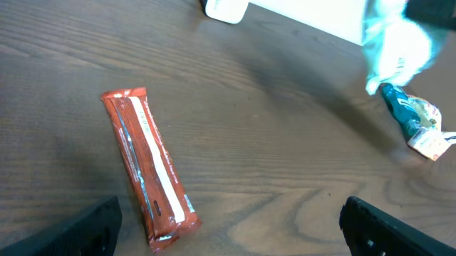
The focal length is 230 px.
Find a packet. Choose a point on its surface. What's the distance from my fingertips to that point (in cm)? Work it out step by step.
Where the fingertips would meet: pixel (226, 210), depth ≈ 9.5 cm
Packet: pixel (172, 220), depth ≈ 21.0 cm
Forward = object depth - fingertip depth = 21.0 - 9.5 = 11.5 cm
Right of the fingertips ≈ -5.1 cm
Down from the fingertips ≈ 5.0 cm
Total distance = √(forward² + right² + down²) = √(11.5² + (-5.1)² + 5.0²) = 13.5 cm
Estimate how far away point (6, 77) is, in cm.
22.8
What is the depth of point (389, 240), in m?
0.067
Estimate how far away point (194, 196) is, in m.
0.251
